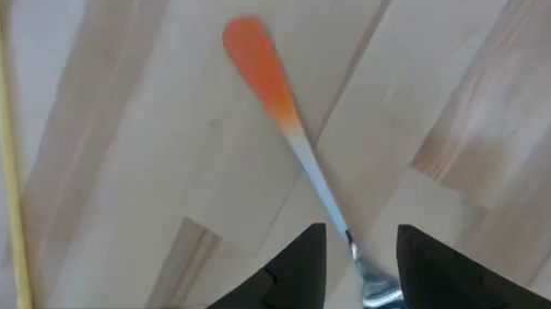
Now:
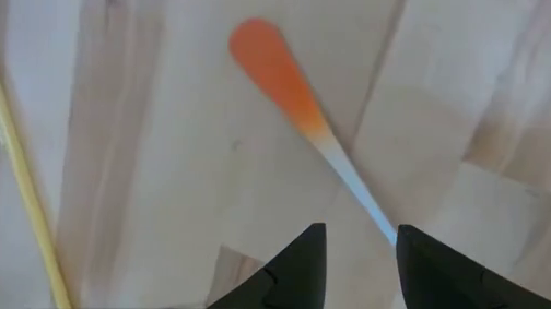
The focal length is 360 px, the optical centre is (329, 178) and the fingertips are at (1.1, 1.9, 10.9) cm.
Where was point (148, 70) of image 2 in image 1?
[144, 47]
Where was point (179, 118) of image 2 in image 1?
[165, 95]
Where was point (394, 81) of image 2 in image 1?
[361, 89]
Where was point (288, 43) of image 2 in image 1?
[273, 41]
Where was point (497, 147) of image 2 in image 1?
[440, 159]
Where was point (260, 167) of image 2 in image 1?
[233, 149]
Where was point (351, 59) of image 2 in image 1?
[327, 64]
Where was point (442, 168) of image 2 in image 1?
[391, 171]
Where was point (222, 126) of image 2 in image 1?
[204, 108]
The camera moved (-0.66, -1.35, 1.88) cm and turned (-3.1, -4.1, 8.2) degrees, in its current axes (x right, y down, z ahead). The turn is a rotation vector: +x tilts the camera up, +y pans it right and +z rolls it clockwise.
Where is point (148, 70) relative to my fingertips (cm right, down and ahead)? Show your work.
Match in image 1: (144, 47)
Lens distortion: small
Without the rotation = (144, 47) rotated by (3.1, 4.1, -8.2) degrees = (155, 55)
Disparity in y = 55 - 70 = -15 px
Pixels from centre = 55 - 178 = -123 px
Depth = (focal length × move down - pixels from centre × move ahead) / disparity = (360 × (-1.35) - (-123) × 1.88) / (-15) = (-486 - (-231.24)) / (-15) = -254.76 / (-15) = 17.0 cm
Right of the camera ≈ -8.7 cm
Down from the camera ≈ -5.2 cm
Offset = (right, down, depth) - fingertips = (-8.7, -5.2, 17.0) - (1.1, 1.9, 10.9) = (-9.8, -7.1, 6.1) cm
Would the fingertips close on that exact spot? no
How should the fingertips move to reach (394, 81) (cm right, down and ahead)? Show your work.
Match in image 1: (361, 89)
Lens distortion: small
Without the rotation = (361, 89) rotated by (3.1, 4.1, -8.2) degrees = (373, 62)
Disparity in x = 373 - 394 = -21 px
Pixels from centre = 373 - 329 = 44 px
Depth = (focal length × move right - pixels from centre × move ahead) / disparity = (360 × (-0.66) - 44 × 1.88) / (-21) = (-237.6 - 82.72) / (-21) = -320.32 / (-21) = 15.3 cm
Right of the camera = (x - centre x) × depth / focal length = (394 - 329) × 15.3 / 360 = 2.8 cm
Down from the camera = (y - centre y) × depth / focal length = (81 - 178) × 15.3 / 360 = -4.1 cm
Offset = (right, down, depth) - fingertips = (2.8, -4.1, 15.3) - (1.1, 1.9, 10.9) = (1.7, -6.0, 4.4) cm
Would the fingertips close on that exact spot? no
